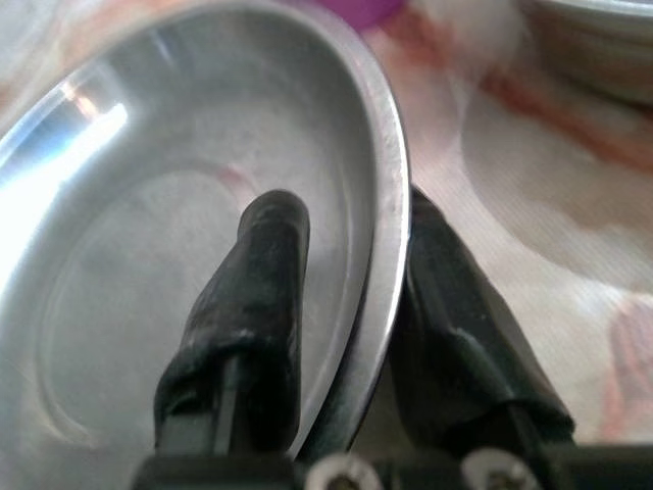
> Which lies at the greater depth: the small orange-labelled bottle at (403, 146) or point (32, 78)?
No small orange-labelled bottle visible.
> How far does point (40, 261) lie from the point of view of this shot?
0.167 metres.
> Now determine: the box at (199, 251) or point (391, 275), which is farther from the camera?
Not in the image.
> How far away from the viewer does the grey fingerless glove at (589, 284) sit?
Not in frame.
